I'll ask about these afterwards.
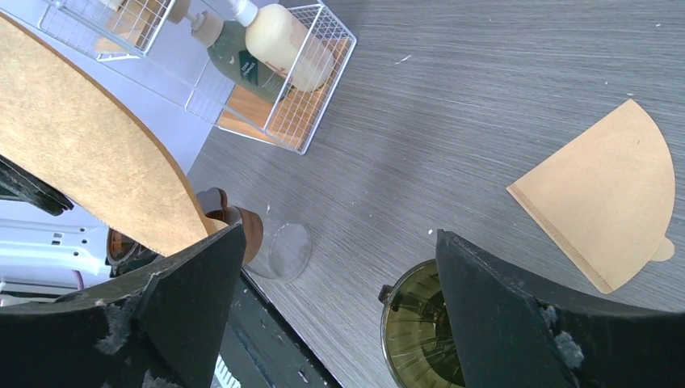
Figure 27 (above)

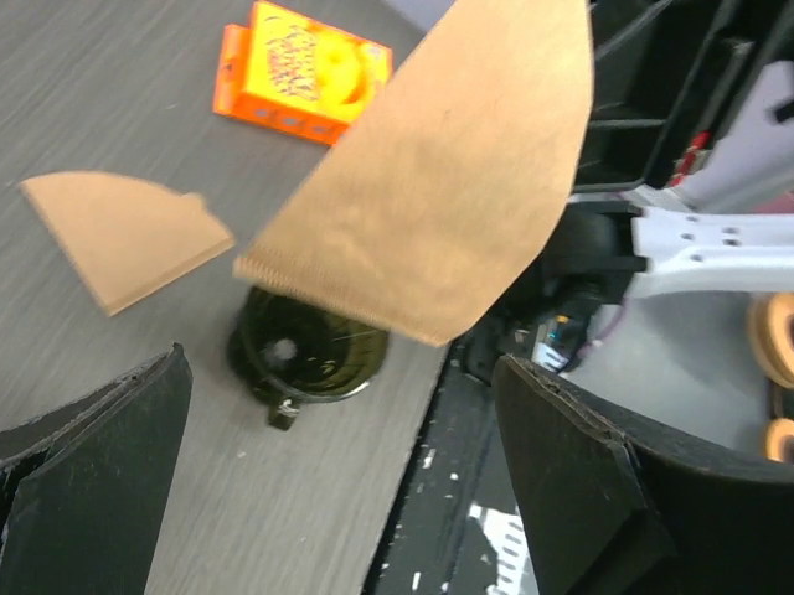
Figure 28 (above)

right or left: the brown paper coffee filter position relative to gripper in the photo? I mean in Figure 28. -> left
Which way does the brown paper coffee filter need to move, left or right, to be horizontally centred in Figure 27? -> left
